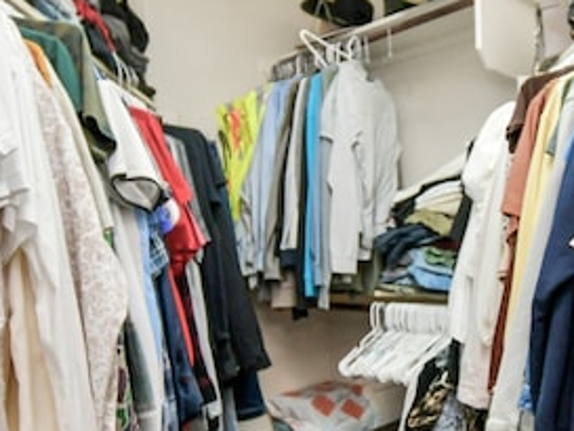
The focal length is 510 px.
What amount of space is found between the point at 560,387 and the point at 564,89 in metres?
0.53

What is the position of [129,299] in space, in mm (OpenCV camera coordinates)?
(-244, 149, 958)

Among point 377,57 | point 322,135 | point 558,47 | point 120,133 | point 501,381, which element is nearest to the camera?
point 501,381

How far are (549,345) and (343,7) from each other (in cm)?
169

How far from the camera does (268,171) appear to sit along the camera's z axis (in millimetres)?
1898

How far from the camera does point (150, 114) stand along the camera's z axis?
1.34m

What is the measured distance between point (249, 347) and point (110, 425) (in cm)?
71

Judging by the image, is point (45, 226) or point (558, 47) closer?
point (45, 226)

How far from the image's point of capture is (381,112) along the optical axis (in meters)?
1.91

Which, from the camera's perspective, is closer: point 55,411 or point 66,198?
point 55,411

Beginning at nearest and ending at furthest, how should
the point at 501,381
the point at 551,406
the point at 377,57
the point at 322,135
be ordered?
the point at 551,406
the point at 501,381
the point at 322,135
the point at 377,57

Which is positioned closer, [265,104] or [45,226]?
[45,226]

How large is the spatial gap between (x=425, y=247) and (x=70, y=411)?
1.08 metres

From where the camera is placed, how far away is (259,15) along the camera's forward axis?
2.30 m

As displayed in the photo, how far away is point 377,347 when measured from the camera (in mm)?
1549

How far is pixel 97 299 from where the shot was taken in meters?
0.81

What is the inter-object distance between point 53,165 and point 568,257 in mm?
759

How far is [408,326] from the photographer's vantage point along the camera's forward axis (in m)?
1.51

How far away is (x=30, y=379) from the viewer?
731mm

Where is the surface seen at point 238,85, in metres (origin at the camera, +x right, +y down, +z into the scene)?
(-0.15, -0.52, 2.24)

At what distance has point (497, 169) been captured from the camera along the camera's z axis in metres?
1.03

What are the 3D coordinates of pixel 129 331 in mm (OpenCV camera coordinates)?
(-243, 201, 948)

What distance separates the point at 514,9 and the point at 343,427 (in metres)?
1.55
